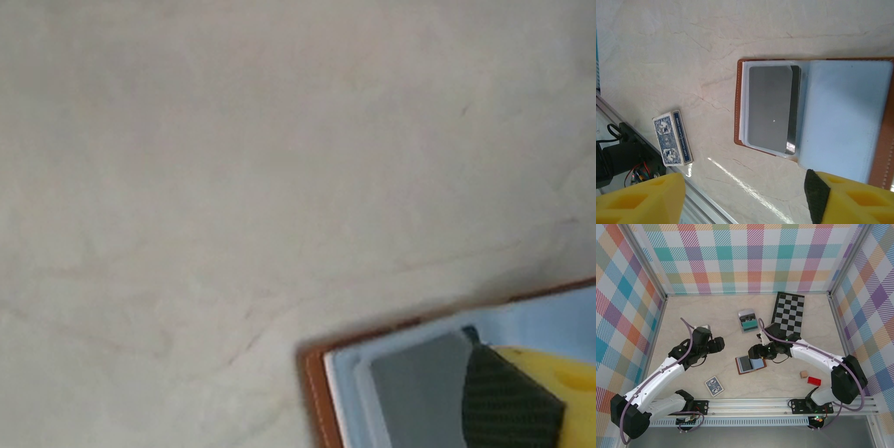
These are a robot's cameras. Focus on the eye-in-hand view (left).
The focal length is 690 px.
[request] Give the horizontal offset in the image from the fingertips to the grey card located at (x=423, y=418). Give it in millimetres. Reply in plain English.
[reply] The side-to-side move that centers the gripper on the grey card located at (x=423, y=418) is 85mm right.
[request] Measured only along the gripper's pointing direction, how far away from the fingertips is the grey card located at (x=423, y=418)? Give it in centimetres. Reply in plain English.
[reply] Only counting the approach direction, the grey card located at (x=423, y=418) is forward of the fingertip plane by 11.9cm.
